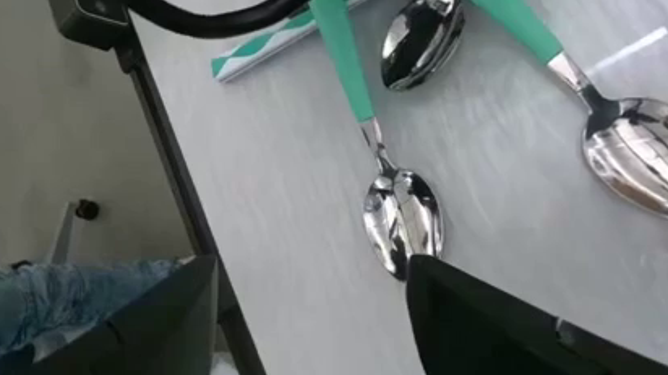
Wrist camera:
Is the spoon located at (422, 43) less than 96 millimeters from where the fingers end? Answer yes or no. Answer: No.
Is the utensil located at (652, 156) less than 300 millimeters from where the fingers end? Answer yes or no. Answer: Yes.
